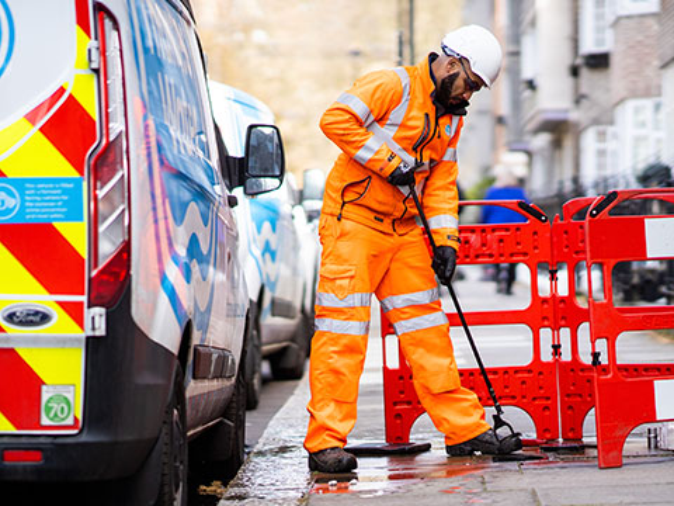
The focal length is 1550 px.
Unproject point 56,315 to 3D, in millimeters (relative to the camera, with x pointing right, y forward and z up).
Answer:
(-795, 4483, -178)

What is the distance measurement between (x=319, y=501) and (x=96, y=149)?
6.81 feet

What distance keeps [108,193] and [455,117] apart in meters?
2.71

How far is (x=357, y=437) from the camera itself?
8035 mm

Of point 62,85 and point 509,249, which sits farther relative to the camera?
point 509,249

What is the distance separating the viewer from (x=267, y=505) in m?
6.13

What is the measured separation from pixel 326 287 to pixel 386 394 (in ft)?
2.99

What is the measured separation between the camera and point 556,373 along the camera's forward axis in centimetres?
727

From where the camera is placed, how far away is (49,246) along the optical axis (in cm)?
451

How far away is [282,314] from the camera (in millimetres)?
10934

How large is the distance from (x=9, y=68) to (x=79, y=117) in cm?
25

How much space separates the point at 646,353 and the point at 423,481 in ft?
21.9

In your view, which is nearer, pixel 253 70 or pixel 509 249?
pixel 509 249

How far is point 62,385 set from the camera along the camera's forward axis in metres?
4.48

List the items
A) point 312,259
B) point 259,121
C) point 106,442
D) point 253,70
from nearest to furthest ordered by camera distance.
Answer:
point 106,442 < point 259,121 < point 312,259 < point 253,70

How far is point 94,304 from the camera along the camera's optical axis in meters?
4.48

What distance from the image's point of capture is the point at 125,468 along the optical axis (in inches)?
182

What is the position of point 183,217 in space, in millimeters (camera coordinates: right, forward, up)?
(-507, 5184, 118)

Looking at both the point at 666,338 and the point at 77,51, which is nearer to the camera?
the point at 77,51

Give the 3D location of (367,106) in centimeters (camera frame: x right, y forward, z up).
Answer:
(13, 659, 62)

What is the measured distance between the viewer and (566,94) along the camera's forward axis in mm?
37549

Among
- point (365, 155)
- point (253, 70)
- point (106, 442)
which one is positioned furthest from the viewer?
point (253, 70)

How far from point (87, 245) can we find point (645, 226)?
2895mm
